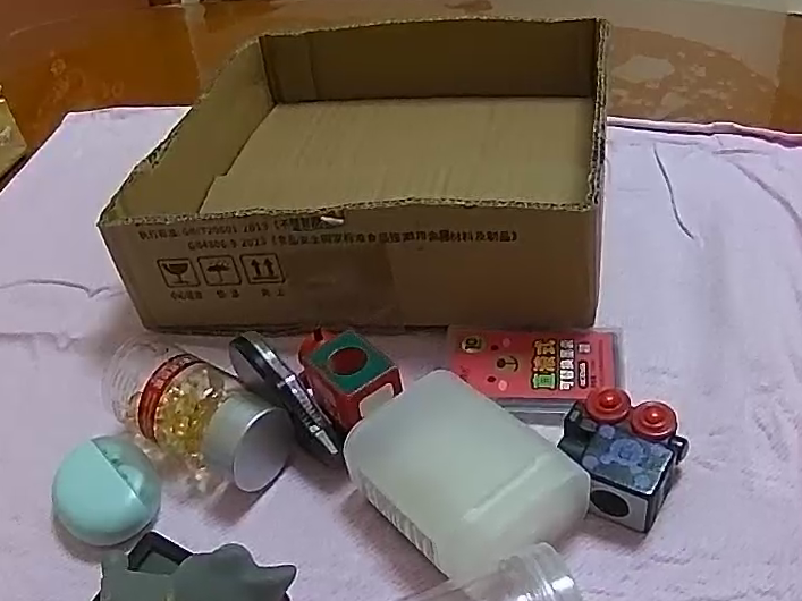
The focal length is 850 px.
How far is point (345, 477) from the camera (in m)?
0.376
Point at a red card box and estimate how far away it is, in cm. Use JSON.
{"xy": [538, 360], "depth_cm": 40.8}
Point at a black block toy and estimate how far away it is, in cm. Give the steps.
Position in the image: (623, 462)
Edge pixels: (561, 433), (676, 477)
Span in the image = √((676 − 561)² + (477 − 433)²) = 123 px
Actual span ≈ 5.4 cm
Depth = focal length × actual span / span in the image = 850 × 5.4 / 123 = 37.3 cm
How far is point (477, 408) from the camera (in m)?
0.347
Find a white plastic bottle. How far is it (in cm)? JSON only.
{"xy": [470, 479], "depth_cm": 32.5}
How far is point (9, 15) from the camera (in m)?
1.557
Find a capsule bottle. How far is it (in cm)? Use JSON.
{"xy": [192, 405], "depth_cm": 35.4}
